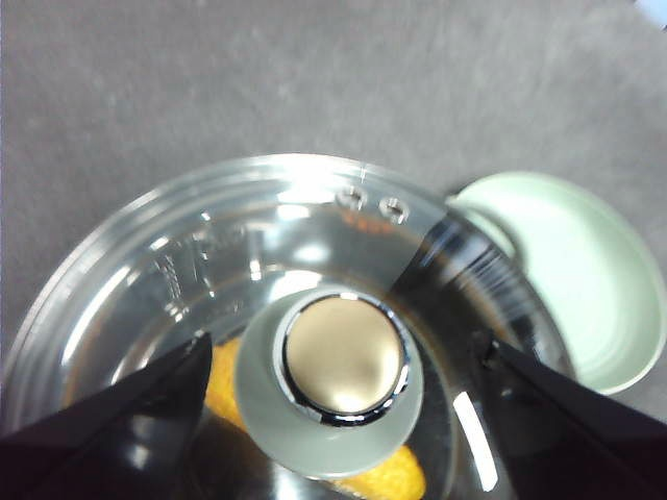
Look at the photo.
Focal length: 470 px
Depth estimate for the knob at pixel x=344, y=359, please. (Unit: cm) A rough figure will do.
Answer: 16
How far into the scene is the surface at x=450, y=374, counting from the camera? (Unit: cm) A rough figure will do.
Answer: 29
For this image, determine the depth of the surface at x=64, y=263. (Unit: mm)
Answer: 214
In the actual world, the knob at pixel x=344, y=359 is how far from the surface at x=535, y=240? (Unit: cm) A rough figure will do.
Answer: 34
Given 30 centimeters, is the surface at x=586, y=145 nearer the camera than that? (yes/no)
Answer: no
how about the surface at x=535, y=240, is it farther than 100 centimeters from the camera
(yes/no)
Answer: no
